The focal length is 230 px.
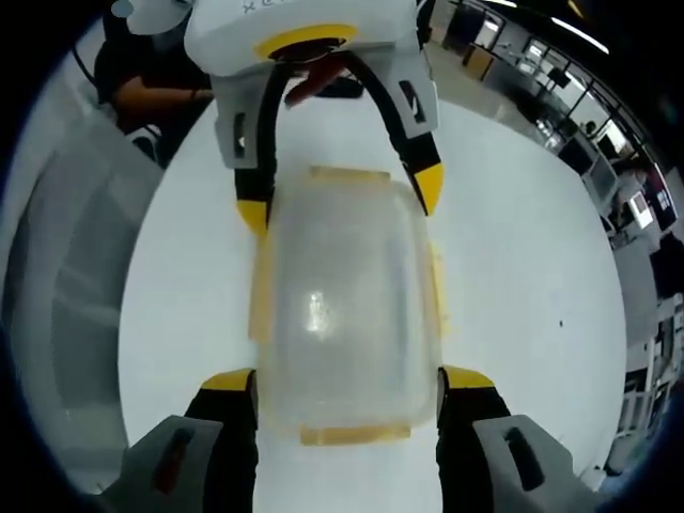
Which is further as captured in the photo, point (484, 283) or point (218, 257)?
point (484, 283)

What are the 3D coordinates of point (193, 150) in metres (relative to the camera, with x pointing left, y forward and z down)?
(0.223, 0.247, -0.165)

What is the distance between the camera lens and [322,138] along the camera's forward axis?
274mm

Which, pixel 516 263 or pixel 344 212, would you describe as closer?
pixel 344 212

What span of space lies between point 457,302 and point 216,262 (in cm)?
24.6

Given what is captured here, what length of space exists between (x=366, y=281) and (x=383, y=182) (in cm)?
9.9

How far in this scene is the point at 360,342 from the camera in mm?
160

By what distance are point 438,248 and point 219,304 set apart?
22.8 cm

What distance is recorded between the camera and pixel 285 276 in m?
0.17

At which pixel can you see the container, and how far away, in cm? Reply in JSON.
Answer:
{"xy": [347, 310], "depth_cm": 16.9}

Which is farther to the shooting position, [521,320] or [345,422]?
[521,320]

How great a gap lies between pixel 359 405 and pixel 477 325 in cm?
14.8

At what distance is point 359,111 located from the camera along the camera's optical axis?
313mm

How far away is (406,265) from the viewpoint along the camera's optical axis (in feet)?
0.61

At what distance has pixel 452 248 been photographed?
234 mm

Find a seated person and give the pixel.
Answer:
(150, 86)

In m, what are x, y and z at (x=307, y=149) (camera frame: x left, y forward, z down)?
(0.049, 0.262, -0.146)

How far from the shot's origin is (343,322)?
6.50 inches

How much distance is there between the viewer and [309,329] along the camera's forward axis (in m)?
0.16
